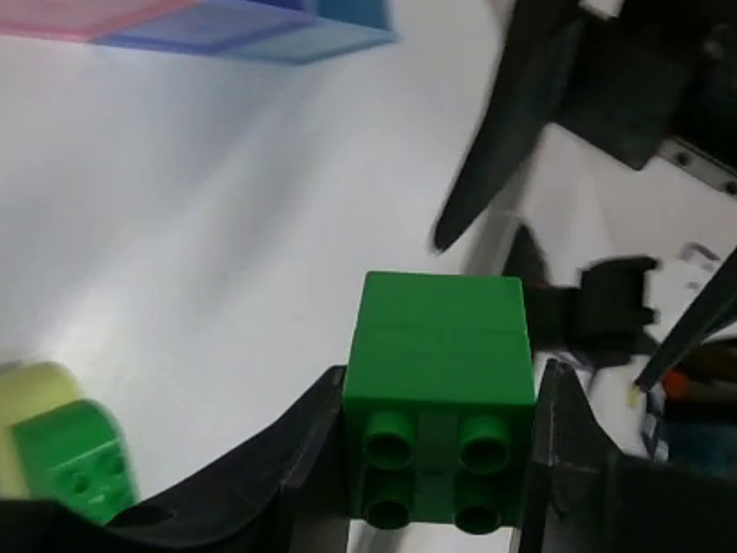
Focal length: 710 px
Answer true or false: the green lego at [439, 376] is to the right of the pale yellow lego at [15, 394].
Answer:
True.
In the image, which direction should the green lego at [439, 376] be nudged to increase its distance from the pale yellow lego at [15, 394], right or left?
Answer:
Right.
